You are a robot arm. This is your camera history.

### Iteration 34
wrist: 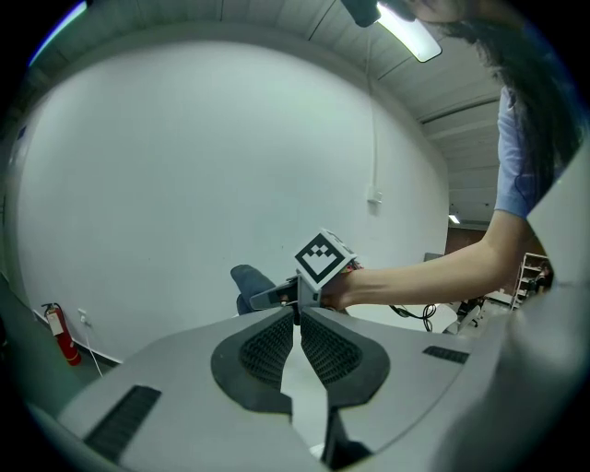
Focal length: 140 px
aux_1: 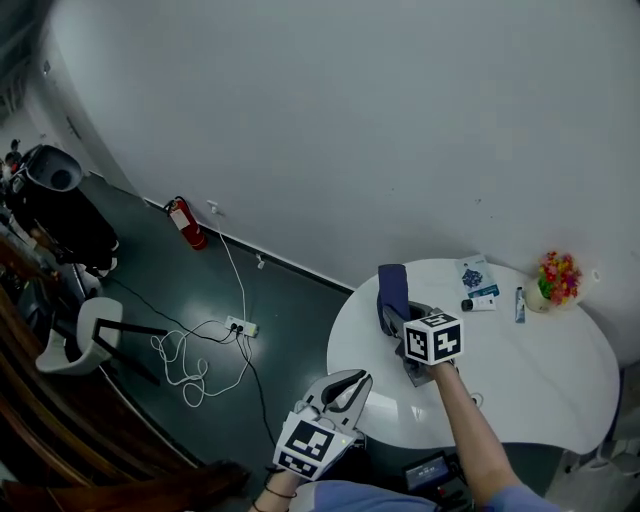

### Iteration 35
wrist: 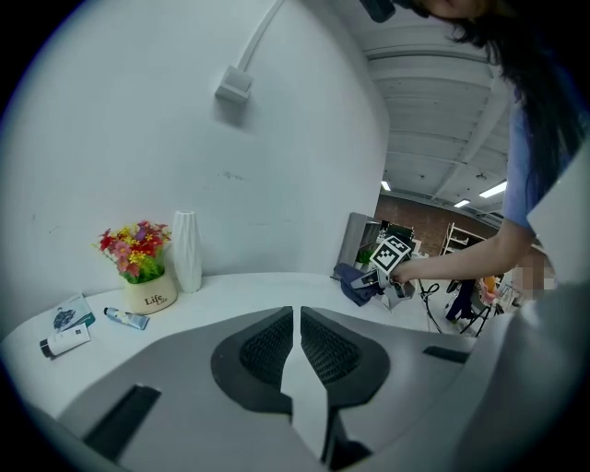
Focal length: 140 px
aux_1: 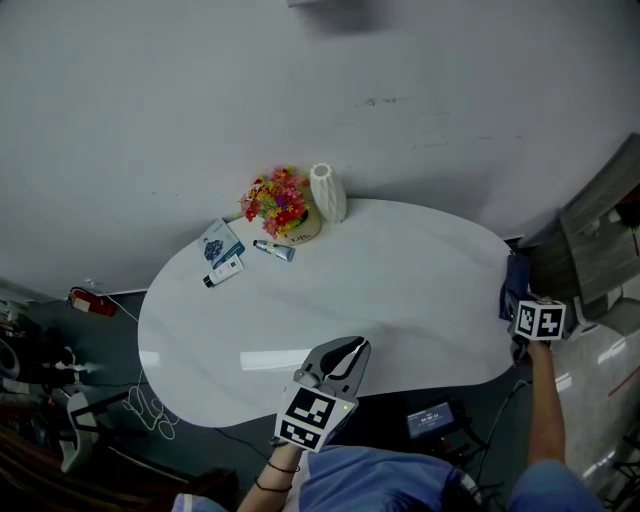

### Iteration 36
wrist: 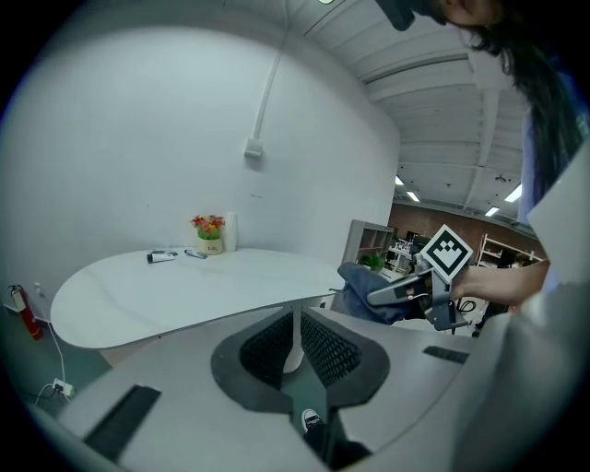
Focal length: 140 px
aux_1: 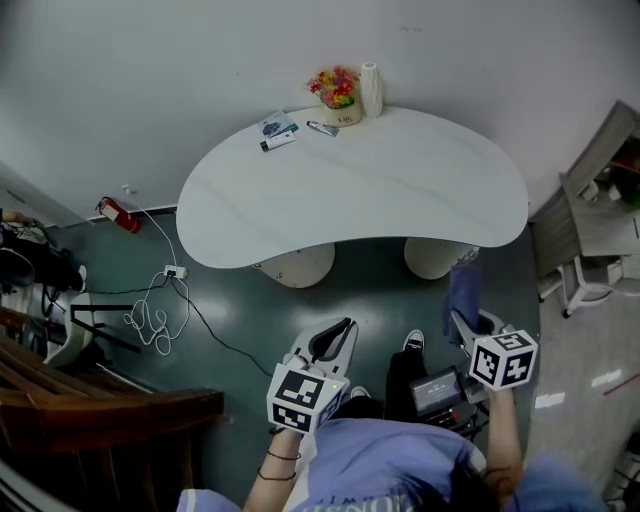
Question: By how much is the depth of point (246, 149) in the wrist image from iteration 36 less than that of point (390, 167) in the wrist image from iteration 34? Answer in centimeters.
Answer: 18.5 cm

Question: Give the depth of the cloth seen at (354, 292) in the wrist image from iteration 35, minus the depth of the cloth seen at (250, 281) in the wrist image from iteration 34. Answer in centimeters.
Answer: 15.9 cm

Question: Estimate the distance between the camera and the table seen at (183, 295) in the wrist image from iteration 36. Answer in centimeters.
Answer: 33.2 cm

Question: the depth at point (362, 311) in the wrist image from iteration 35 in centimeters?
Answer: 38.4 cm

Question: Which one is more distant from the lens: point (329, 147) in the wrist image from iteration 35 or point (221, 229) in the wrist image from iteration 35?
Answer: point (329, 147) in the wrist image from iteration 35

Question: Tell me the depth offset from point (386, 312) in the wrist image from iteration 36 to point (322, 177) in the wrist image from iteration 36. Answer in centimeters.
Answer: 78.7 cm

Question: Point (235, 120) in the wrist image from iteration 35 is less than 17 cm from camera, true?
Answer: no

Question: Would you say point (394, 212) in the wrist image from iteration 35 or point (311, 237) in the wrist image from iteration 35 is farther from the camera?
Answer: point (394, 212) in the wrist image from iteration 35

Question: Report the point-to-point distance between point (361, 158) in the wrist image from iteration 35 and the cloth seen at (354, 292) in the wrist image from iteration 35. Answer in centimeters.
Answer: 105.2 cm

